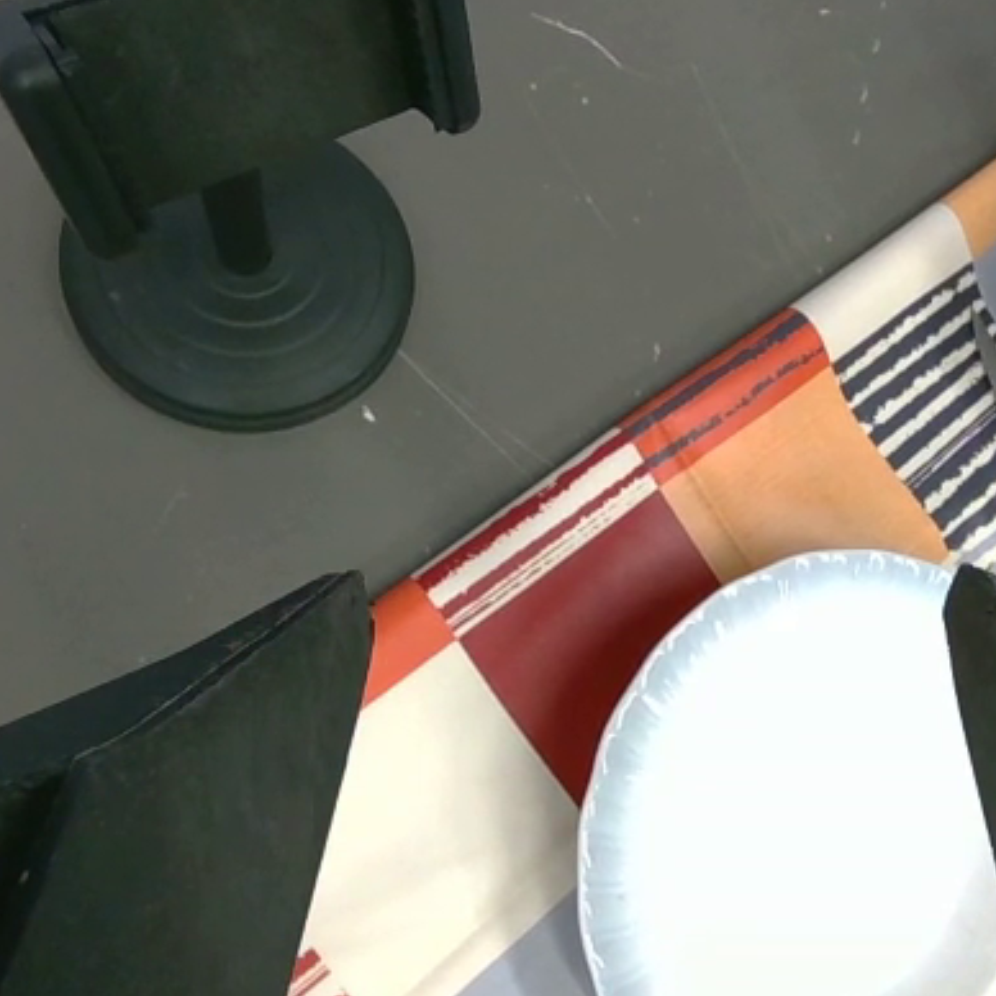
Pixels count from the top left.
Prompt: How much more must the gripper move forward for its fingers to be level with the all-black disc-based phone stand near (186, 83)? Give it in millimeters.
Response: about 70 millimeters

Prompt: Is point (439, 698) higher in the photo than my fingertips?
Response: no

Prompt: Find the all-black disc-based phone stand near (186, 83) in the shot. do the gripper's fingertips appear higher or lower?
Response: lower

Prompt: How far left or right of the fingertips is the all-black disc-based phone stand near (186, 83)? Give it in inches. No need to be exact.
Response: left by 3 inches

